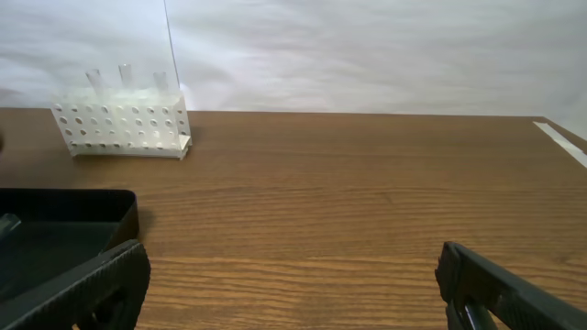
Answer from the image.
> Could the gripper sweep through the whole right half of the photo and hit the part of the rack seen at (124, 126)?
no
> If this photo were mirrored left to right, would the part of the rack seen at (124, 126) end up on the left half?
no
